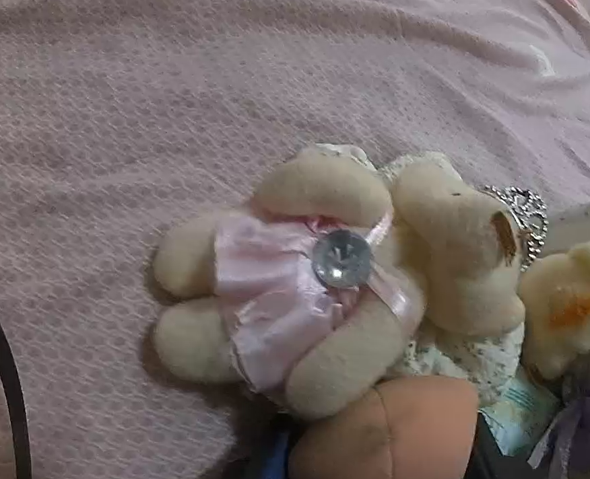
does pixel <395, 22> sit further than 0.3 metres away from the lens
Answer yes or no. No.
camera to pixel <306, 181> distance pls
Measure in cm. Somewhere near 10.7 centimetres.
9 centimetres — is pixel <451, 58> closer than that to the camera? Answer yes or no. No.
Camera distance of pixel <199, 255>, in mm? Around 108 millimetres.
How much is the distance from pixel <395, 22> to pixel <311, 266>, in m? They're about 0.155 metres apart.
